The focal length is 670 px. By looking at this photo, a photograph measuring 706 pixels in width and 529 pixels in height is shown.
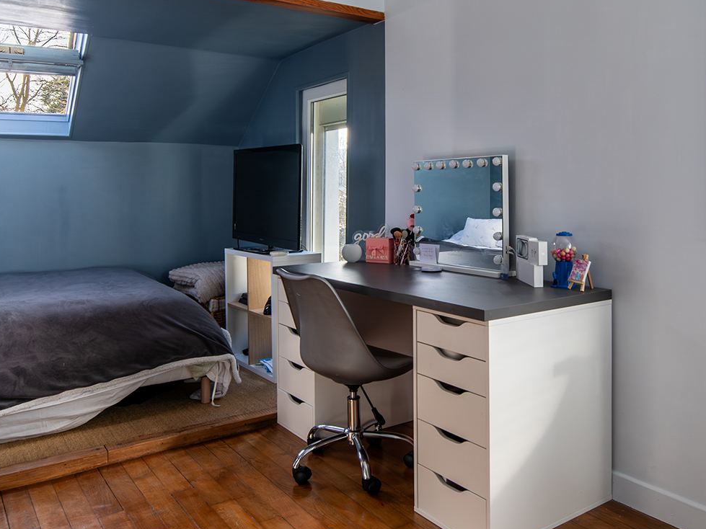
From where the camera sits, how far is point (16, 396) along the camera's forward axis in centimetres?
321

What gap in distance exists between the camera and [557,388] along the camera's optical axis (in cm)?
224

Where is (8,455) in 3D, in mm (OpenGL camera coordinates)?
(-1474, -816, -3164)

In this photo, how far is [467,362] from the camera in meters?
2.16

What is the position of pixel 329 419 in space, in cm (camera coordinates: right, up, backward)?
(-9, -69, -313)

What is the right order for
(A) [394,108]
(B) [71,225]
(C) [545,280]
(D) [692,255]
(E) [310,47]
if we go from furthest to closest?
(B) [71,225] > (E) [310,47] > (A) [394,108] > (C) [545,280] > (D) [692,255]

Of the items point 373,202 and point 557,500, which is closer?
point 557,500

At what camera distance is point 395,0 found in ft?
11.4

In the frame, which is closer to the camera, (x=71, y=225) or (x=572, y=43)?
(x=572, y=43)

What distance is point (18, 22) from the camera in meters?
4.28

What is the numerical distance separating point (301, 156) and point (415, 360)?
2236mm

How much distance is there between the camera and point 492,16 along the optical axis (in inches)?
112

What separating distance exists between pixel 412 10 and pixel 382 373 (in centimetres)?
189

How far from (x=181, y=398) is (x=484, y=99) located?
2.30 metres

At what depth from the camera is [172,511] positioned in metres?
2.59

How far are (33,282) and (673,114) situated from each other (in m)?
3.83

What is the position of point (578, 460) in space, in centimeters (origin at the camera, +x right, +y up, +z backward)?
(80, -68, -234)

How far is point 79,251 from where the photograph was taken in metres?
5.49

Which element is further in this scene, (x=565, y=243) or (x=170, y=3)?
(x=170, y=3)

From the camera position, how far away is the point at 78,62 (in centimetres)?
475

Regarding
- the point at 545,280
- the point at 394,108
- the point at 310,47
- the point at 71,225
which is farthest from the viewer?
the point at 71,225

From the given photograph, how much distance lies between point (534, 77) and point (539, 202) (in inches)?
20.3

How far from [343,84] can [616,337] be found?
8.19 ft
